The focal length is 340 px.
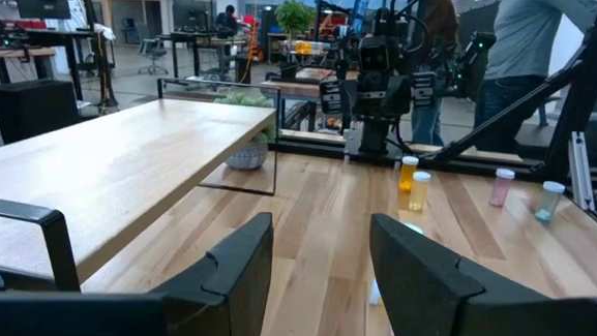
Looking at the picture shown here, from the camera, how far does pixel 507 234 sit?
0.492 metres

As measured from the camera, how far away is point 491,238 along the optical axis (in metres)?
0.477

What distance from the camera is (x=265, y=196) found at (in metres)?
0.563

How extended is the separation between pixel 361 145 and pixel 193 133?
45.0cm

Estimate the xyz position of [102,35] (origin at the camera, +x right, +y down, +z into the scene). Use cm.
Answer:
(-235.2, -159.1, 399.4)

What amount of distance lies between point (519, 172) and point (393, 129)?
10.64 inches

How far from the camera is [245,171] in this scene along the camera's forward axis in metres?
0.663

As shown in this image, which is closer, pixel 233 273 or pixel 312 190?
pixel 233 273

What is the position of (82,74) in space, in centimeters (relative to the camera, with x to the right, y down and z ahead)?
(-282.9, -121.7, 433.9)

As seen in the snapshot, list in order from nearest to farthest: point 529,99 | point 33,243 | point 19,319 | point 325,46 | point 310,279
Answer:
1. point 19,319
2. point 33,243
3. point 310,279
4. point 529,99
5. point 325,46

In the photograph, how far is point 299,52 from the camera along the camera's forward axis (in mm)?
2103

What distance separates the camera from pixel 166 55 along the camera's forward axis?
14.368 ft

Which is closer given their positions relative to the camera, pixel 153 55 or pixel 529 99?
pixel 529 99

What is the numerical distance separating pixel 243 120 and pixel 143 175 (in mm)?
199

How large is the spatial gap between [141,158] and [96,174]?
43 millimetres

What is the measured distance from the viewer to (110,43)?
4293mm

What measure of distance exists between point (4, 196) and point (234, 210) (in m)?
0.315

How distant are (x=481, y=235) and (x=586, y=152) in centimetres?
32.6

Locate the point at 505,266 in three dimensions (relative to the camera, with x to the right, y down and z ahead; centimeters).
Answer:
(26.1, 12.4, 42.0)

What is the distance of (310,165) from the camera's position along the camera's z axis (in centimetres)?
70.7

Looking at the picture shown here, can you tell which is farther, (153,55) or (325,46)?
(153,55)

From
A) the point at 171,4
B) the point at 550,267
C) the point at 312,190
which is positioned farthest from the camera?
the point at 171,4

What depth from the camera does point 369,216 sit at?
53.7cm
